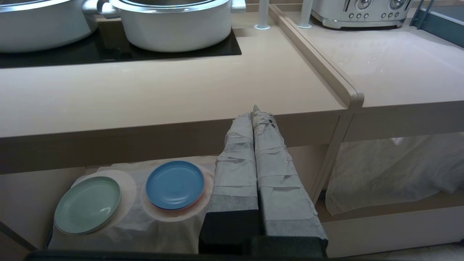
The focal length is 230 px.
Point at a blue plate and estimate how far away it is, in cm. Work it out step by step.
Position in the image: (176, 179)
Edge pixels: (147, 194), (203, 176)
Apparent span = sqrt((203 - 147)^2 + (194 - 176)^2) = 59 px
Physical span: about 18.6 cm
Depth = focal length * physical span / apparent span = 230 * 18.6 / 59 = 72.5 cm
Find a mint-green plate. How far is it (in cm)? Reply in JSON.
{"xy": [89, 202], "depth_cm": 73.0}
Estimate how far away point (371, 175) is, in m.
0.78
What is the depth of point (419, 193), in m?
0.82
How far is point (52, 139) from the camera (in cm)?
39.1
